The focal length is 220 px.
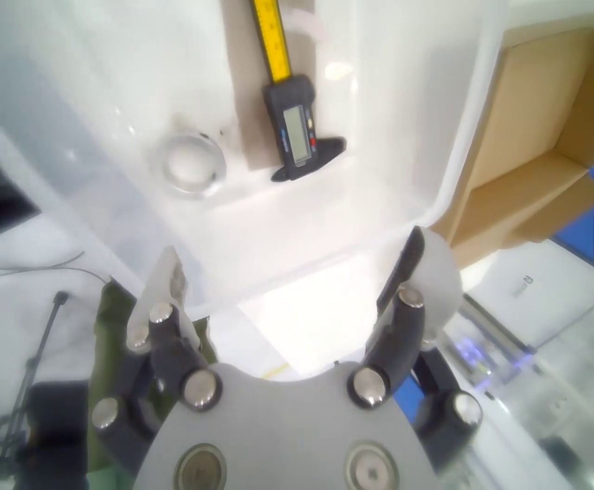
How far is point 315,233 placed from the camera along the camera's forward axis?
0.880ft

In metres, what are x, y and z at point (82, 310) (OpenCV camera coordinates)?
(-1.015, 0.356, 1.062)

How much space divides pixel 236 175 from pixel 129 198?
84 mm

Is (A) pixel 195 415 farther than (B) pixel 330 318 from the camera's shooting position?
No

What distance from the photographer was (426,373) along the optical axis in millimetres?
76

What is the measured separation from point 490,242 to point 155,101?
61.5 cm

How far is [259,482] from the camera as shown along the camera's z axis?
0.142ft

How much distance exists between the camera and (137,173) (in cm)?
16.3

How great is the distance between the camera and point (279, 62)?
0.461ft

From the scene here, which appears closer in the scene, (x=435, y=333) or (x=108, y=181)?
(x=435, y=333)

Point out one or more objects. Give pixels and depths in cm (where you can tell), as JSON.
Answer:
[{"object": "clear ring", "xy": [187, 167]}, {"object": "digital caliper", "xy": [293, 136], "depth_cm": 17.0}]

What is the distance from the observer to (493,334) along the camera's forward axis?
2.86m

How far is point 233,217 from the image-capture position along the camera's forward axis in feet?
0.71

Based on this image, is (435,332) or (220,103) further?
(220,103)

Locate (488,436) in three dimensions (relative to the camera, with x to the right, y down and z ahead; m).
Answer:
(3.184, 3.143, 3.133)

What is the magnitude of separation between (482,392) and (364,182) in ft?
17.15

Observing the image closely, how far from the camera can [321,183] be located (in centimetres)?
22.6

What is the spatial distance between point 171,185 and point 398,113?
212 millimetres
